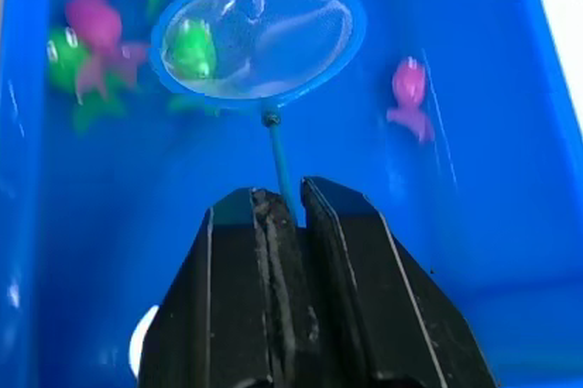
Question: Could you estimate how far the pink fish seen at (408,83) is from the camera in centimeters? Answer in JSON.
Answer: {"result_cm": 25.1}

Question: How broad is the green fish seen at (191,55) in centimeters? Answer in JSON.
Answer: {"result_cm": 1.4}

Question: distance from the pink fish seen at (408,83) to the green fish seen at (191,55) in centimeters? Answer in JSON.
Answer: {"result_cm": 11.2}

Question: In this picture, how far from the camera is the green fish seen at (191,55) in centimeters? Answer in JSON.
Answer: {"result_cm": 18.6}

